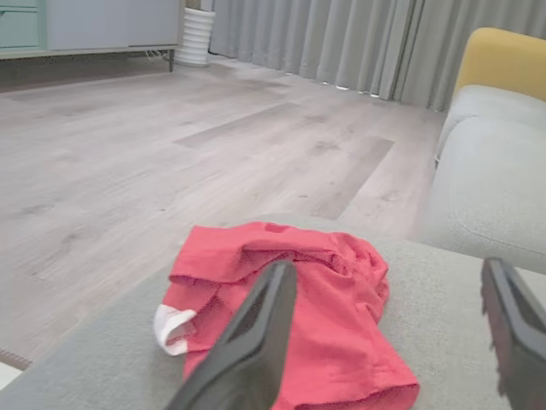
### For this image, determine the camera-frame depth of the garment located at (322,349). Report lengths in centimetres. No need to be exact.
29

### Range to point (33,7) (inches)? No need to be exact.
86

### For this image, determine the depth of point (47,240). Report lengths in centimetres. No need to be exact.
117

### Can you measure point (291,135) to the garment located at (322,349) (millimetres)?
2023

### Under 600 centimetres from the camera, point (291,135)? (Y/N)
Y

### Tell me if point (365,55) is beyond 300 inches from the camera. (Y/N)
N

